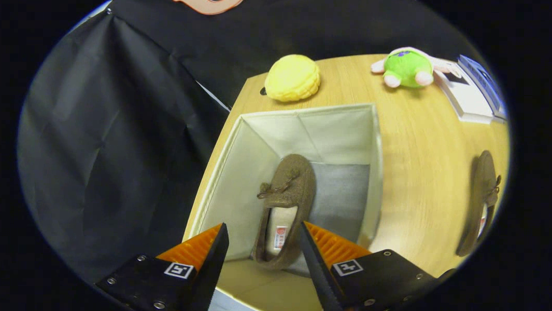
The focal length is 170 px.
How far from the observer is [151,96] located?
584mm

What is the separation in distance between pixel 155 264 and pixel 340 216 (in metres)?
0.269

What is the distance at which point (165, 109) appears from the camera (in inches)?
25.63

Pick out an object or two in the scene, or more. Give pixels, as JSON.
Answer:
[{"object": "box", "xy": [377, 170]}, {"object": "table", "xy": [424, 133]}]

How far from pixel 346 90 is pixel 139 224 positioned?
100.9 cm

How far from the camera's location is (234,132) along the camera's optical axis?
0.225 metres

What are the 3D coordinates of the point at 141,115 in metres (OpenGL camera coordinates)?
(-0.592, 0.210, -0.562)

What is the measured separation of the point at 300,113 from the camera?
0.619ft

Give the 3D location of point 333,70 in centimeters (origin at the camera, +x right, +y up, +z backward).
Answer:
(18.9, 30.7, -45.8)

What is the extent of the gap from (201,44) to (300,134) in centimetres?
74.5

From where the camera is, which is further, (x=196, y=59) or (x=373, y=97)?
(x=196, y=59)

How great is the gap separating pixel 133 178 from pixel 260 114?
711 mm

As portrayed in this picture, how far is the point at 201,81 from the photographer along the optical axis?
0.780m

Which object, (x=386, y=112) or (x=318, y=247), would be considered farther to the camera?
(x=386, y=112)

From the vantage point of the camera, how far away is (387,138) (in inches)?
11.64

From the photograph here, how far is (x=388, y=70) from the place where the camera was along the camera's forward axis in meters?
0.292

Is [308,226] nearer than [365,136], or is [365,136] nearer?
[308,226]

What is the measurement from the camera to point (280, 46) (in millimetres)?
552
